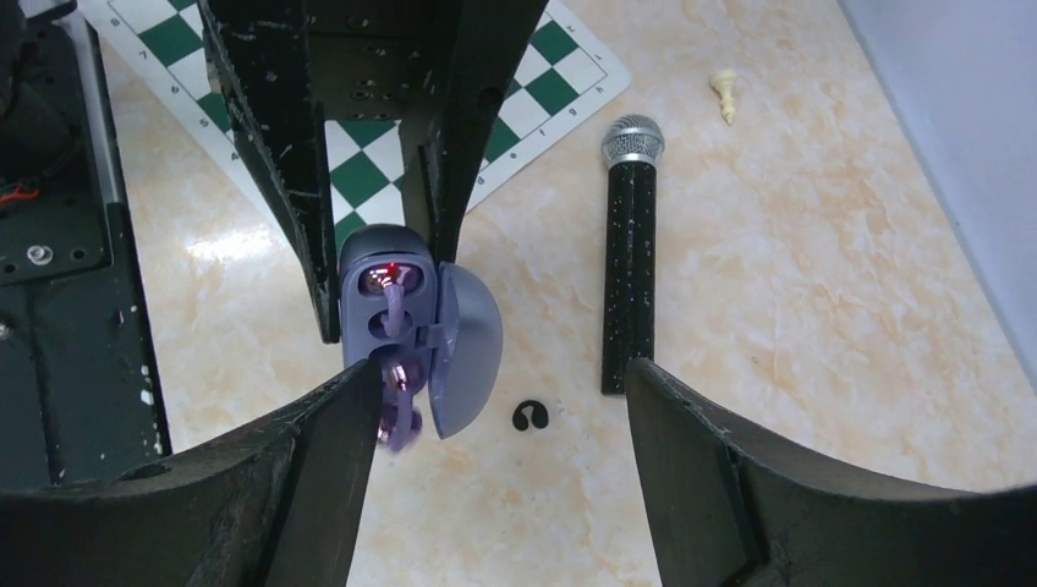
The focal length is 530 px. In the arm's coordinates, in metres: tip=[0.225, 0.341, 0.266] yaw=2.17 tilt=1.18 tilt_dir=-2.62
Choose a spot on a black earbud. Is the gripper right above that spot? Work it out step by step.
Black earbud: at (531, 404)
Where the gripper would land: (501, 373)
Error right in the image ~ 0.065 m
Error up in the image ~ 0.016 m (measured in the arm's xy plane; from this camera angle, the point appears below the landing spot)
Image right, in the arm's axes = (cos(yaw), sin(yaw)) = (cos(2.17), sin(2.17)) = (-0.564, 0.826)
Image up, in the arm's axes = (-sin(yaw), cos(yaw)) = (-0.826, -0.564)
Move = error right * image right + error up * image up = 0.065 * (-0.564, 0.826) + 0.016 * (-0.826, -0.564) = (-0.050, 0.045) m
New position = tip + move = (0.225, 0.341) + (-0.050, 0.045) = (0.175, 0.386) m
Distance to move = sqrt((-0.050)**2 + 0.045**2) = 0.067 m
Lined up (within 0.02 m)? 0.067 >= 0.02, so no
